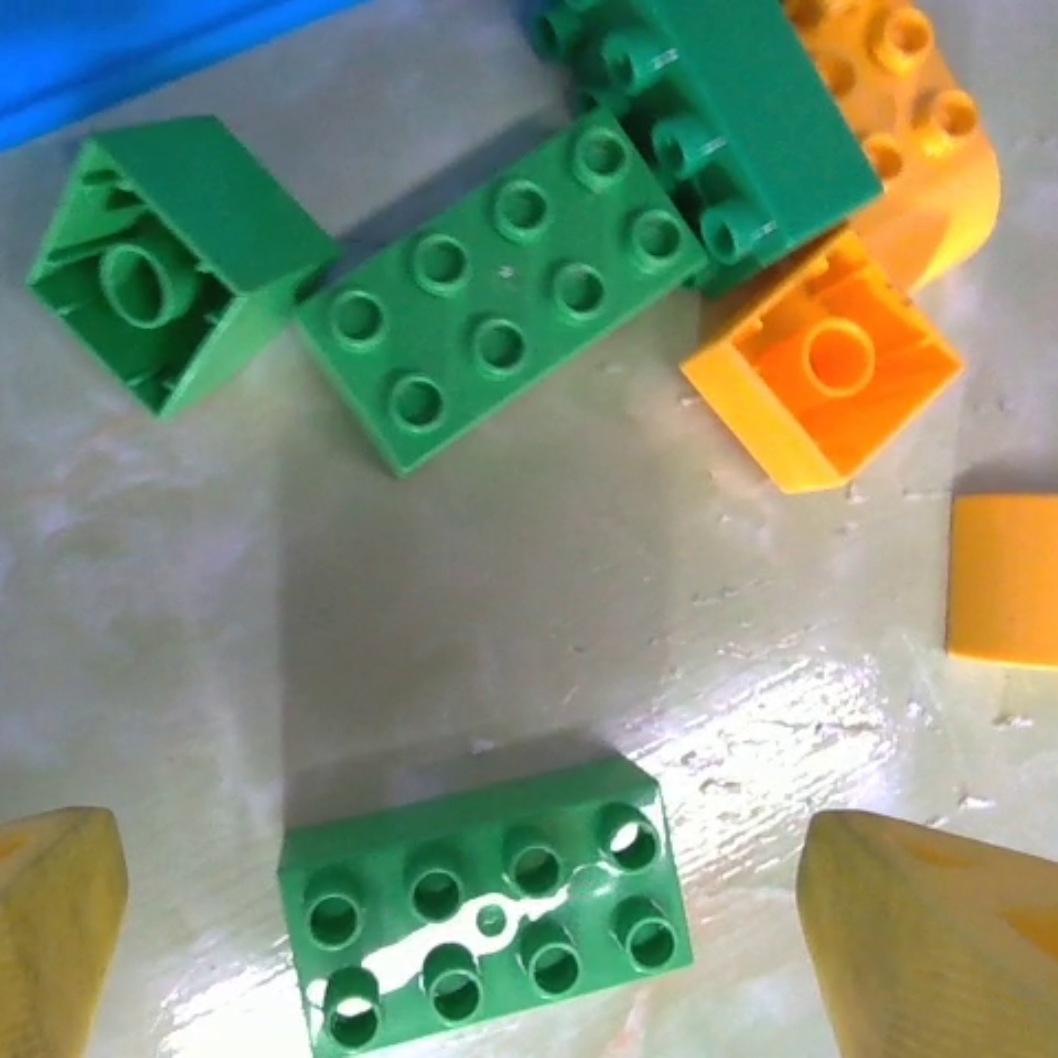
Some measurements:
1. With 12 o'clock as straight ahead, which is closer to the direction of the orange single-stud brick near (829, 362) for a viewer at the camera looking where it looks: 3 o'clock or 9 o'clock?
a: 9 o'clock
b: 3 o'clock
b
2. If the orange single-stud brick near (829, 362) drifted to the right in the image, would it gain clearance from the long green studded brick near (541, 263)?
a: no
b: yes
b
